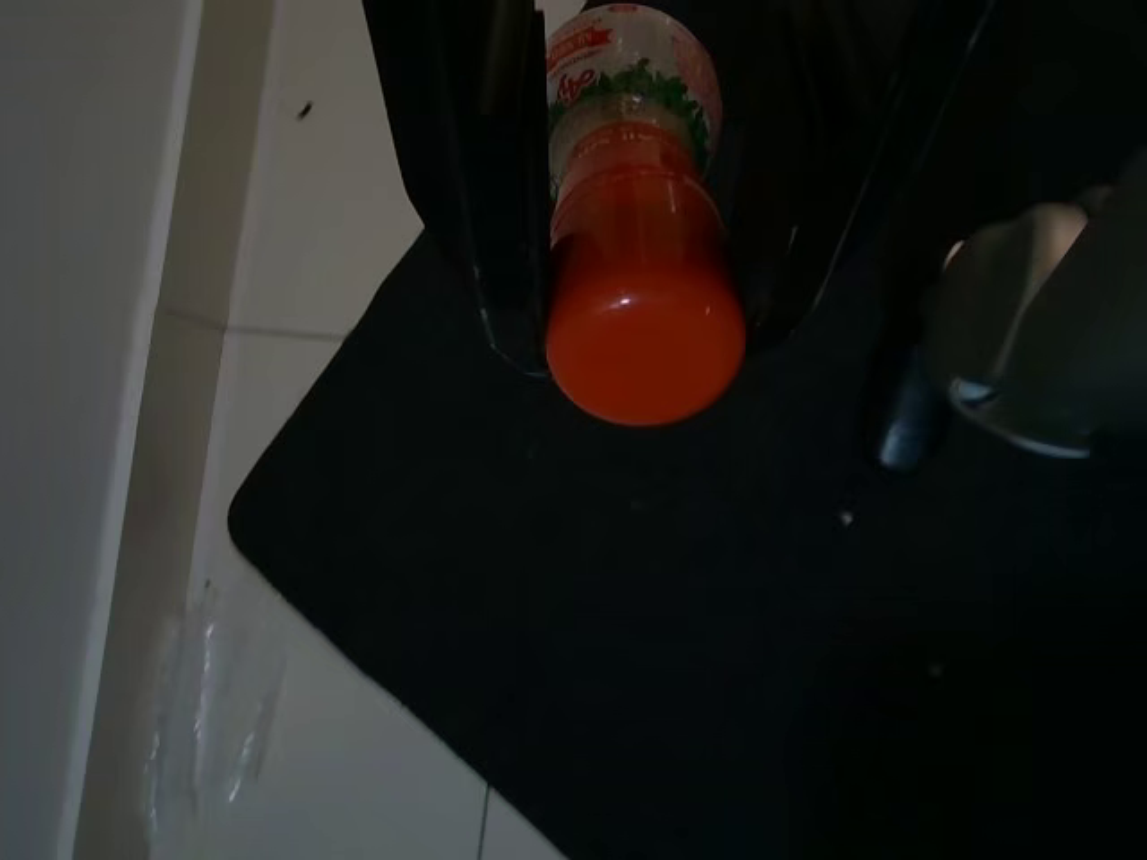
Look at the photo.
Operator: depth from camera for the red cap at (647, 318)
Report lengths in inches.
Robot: 3.0
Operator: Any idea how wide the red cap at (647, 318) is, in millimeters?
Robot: 20
